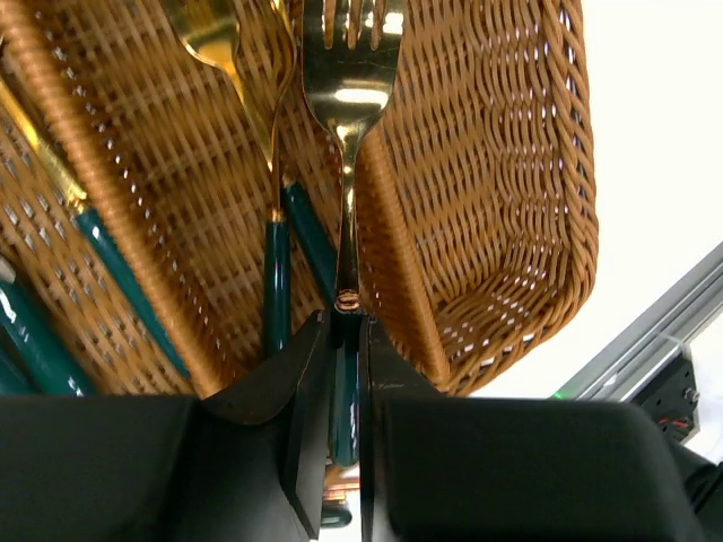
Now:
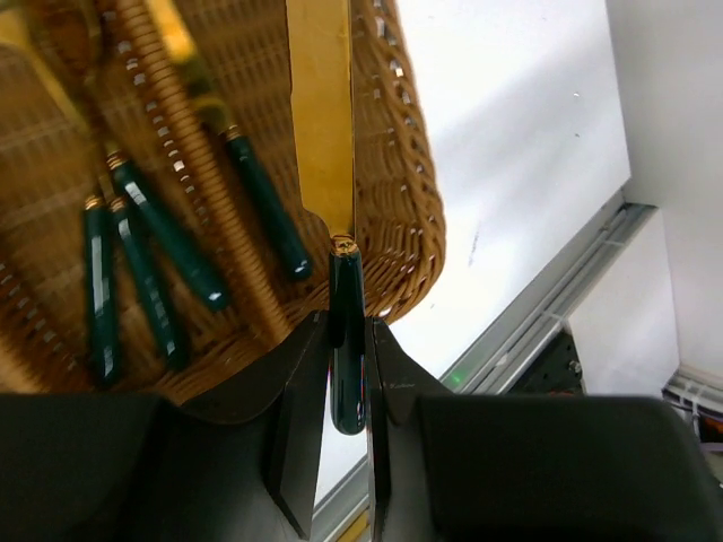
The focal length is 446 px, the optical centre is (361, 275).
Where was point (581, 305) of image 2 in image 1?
[705, 330]
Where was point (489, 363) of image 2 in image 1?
[597, 382]
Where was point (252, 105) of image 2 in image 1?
[411, 120]
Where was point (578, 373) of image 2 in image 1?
[694, 402]
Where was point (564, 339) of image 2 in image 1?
[683, 365]
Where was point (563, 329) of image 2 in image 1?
[681, 353]
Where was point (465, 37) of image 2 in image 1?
[620, 43]
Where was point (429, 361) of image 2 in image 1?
[543, 379]
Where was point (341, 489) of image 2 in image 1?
hidden
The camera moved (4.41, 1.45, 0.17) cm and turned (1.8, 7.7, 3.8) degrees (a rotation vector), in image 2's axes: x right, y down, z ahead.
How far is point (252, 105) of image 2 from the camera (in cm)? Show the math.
In image 1: (411, 120)
Lens distortion: small
Without the rotation = (411, 120) rotated by (-1.8, -7.7, -3.8) degrees = (341, 135)
Disparity in x = 341 - 252 = 89 px
Pixels from centre = 341 - 361 = -20 px
Depth = (focal length * move right - pixels from centre * move ahead) / disparity = (446 * 4.41 - (-20) * 0.17) / 89 = (1966.86 - (-3.4)) / 89 = 1970.26 / 89 = 22.1 cm
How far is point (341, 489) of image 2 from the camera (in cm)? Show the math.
In image 1: hidden, so can't triangulate
Depth: about 32.3 cm
